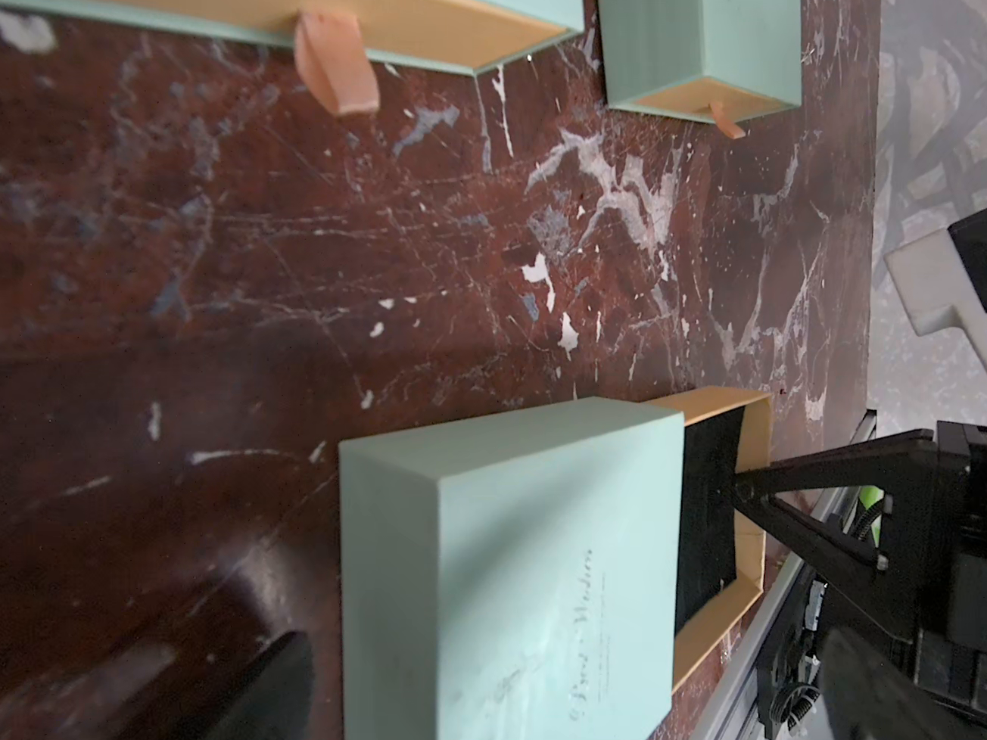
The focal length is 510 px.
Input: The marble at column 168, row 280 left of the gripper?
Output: Yes.
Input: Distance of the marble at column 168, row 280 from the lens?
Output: Its depth is about 3.3 inches.
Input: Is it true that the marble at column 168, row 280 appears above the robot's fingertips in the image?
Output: Yes.
